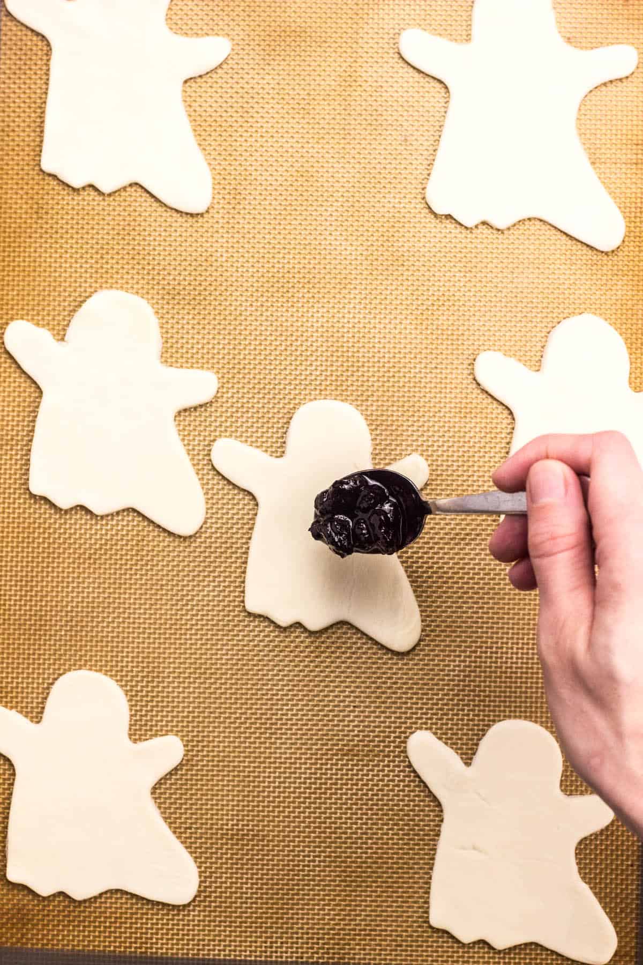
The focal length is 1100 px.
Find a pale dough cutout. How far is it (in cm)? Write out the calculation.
Pixel: (293, 548)
Endpoints: (291, 421), (389, 648)
Apparent size = √((389 - 291)² + (648 - 421)²) = 247 px
Physical size ≈ 10.6 cm
Depth = focal length · physical size / apparent size = 1100 · 10.6 / 247 = 47.2 cm
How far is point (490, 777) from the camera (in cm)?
46.9
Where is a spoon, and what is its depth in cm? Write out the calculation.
Pixel: (391, 511)
Endpoints: (312, 521), (524, 500)
Apparent size = √((524 - 312)² + (521 - 500)²) = 213 px
Physical size ≈ 8.5 cm
Depth = focal length · physical size / apparent size = 1100 · 8.5 / 213 = 43.9 cm
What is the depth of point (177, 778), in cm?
47.6
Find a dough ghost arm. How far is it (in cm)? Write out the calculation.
Pixel: (434, 762)
Endpoints: (416, 732), (447, 796)
Apparent size = √((447 - 416)² + (796 - 732)²) = 71 px
Physical size ≈ 3.1 cm
Depth = focal length · physical size / apparent size = 1100 · 3.1 / 71 = 48.0 cm
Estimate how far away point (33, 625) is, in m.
0.478
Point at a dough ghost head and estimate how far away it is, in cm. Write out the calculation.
Pixel: (116, 325)
Endpoints: (70, 321), (159, 330)
Apparent size = √((159 - 70)² + (330 - 321)²) = 89 px
Physical size ≈ 3.8 cm
Depth = focal length · physical size / apparent size = 1100 · 3.8 / 89 = 47.0 cm
